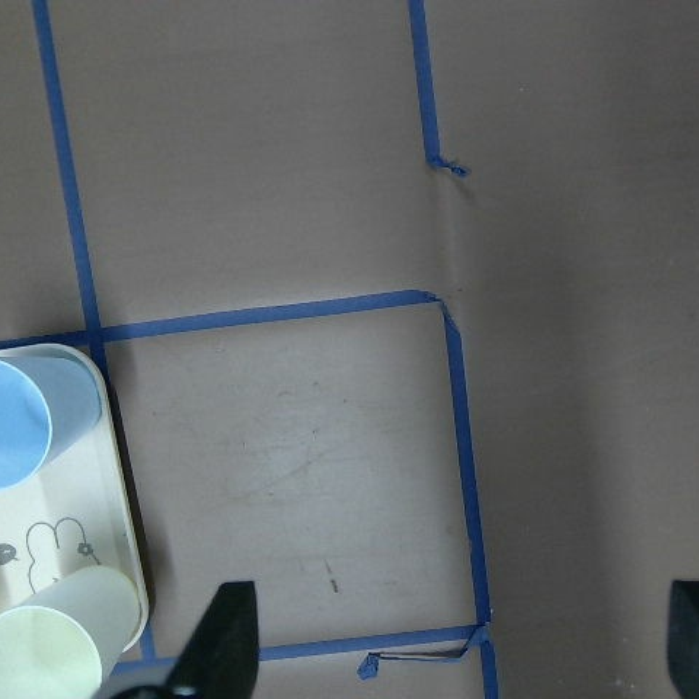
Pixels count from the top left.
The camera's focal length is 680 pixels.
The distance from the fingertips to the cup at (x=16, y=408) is 15.8 inches.
